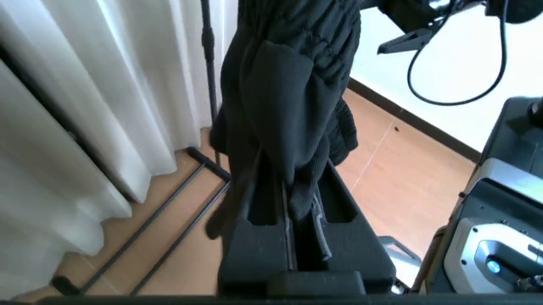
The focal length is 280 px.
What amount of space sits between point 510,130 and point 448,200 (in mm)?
1113

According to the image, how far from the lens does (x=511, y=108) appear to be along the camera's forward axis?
0.55 meters

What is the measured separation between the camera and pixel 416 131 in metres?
1.69

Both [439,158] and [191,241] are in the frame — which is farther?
[439,158]

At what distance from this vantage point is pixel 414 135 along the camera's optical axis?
5.488 ft

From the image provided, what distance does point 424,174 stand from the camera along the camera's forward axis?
1535mm

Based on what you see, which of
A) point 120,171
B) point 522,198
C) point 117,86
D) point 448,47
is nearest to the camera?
point 522,198

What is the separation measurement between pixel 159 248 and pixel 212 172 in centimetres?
42.4

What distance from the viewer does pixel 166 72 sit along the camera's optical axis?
940mm

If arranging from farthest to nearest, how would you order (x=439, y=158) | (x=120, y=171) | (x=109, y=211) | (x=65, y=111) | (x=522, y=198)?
1. (x=439, y=158)
2. (x=109, y=211)
3. (x=120, y=171)
4. (x=65, y=111)
5. (x=522, y=198)

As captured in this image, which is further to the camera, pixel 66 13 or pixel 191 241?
pixel 191 241

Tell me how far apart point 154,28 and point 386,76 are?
4.329 feet

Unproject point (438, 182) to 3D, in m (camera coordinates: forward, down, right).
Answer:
(1.516, 0.164, 0.937)

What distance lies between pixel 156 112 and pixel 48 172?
1.273 ft

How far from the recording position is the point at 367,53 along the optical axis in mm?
1600

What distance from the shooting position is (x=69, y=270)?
1103mm

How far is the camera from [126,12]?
2.333 ft

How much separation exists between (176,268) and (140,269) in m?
0.14

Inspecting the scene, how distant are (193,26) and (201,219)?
81.2 cm

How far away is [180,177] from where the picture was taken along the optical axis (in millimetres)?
1358

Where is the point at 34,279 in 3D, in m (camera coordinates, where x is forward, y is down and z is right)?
(0.987, 0.456, -0.844)

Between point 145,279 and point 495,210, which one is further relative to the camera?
point 145,279

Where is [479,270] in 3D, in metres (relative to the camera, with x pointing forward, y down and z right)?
(0.390, 0.169, 0.301)
